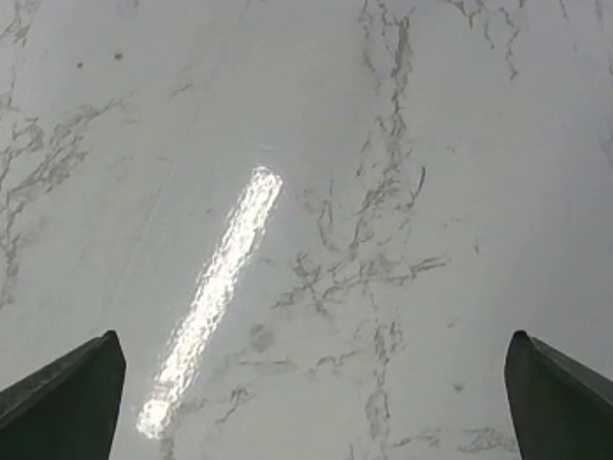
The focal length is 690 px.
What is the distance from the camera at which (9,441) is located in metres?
0.097

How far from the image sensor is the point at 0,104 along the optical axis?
375mm

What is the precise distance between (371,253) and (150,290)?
4.56 inches

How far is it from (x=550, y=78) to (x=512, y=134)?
2.9 cm

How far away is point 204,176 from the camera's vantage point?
1.125ft

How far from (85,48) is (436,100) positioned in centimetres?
18.3

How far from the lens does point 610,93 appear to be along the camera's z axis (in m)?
0.293

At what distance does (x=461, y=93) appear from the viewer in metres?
0.309

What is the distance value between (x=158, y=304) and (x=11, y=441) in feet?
0.834

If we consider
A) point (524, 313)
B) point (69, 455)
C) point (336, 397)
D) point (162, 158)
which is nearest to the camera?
point (69, 455)

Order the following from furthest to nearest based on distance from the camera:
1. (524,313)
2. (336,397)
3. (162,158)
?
(162,158) > (336,397) > (524,313)

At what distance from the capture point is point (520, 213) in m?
0.302

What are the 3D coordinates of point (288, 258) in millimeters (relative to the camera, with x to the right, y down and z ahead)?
(-8, 14, 331)

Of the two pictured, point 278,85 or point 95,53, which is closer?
point 278,85

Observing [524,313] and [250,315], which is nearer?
[524,313]

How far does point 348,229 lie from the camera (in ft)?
1.061

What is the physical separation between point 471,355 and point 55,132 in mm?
240

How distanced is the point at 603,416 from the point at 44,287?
326mm

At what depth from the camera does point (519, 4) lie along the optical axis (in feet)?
0.994

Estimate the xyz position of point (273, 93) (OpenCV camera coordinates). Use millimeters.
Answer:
(-16, -65, 333)

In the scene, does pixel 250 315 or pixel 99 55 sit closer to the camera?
pixel 250 315

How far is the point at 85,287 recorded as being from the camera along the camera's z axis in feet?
1.184

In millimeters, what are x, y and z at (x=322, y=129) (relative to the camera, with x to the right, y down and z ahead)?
(8, -47, 327)
